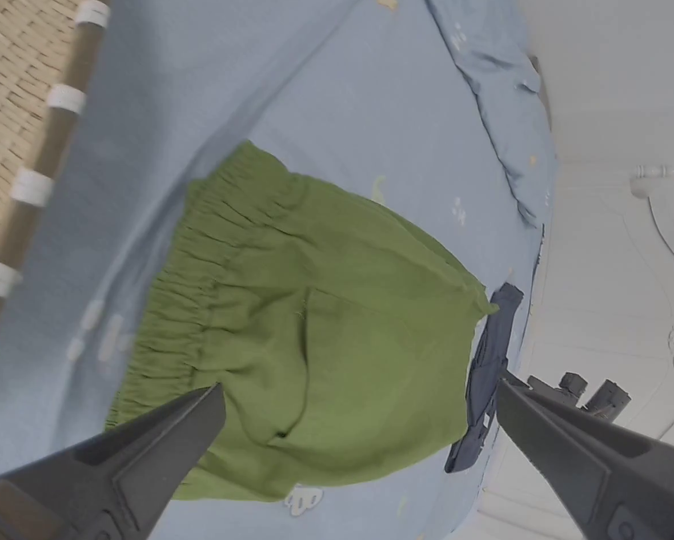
Out of the point at (95, 157) and the point at (376, 17), which one is the farther away?
Answer: the point at (376, 17)
Out of the point at (569, 355) and the point at (254, 372), which one is the farther away?
Answer: the point at (569, 355)
Out of the point at (131, 324) and the point at (535, 356), which one is the farther away?
Answer: the point at (535, 356)
What is the depth value of the point at (132, 212)?
Answer: 134 millimeters
Work out how far the point at (569, 355) is from the point at (131, 324).
Answer: 1123 millimeters
